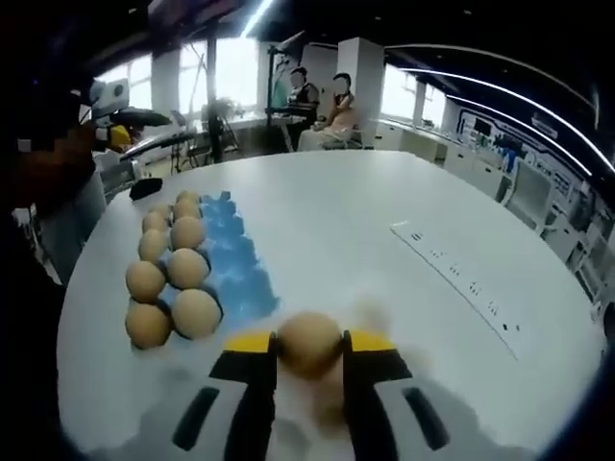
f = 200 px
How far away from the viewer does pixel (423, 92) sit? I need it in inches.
Around 171 in.

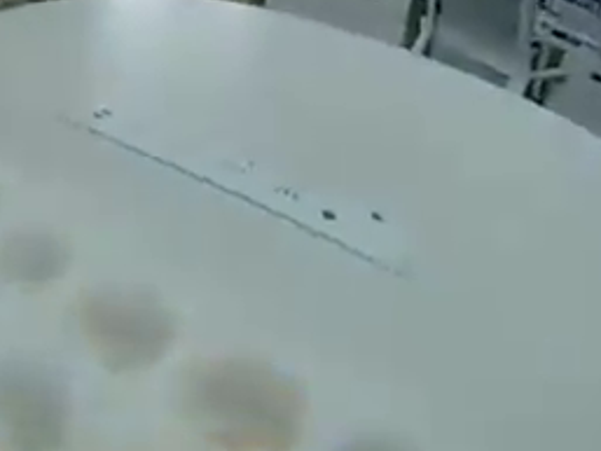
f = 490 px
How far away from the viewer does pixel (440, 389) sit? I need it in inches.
Around 8 in.

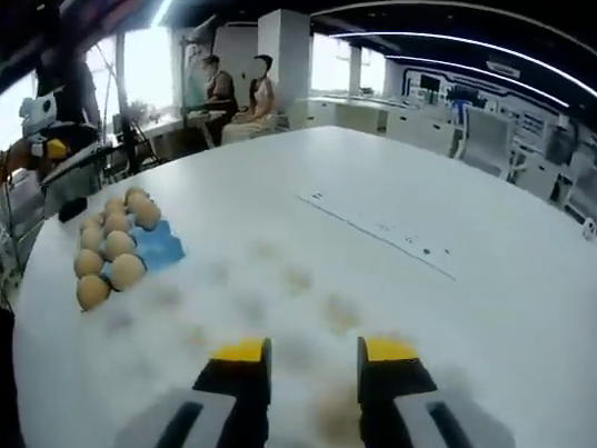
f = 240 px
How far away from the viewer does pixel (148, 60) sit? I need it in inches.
Around 107 in.

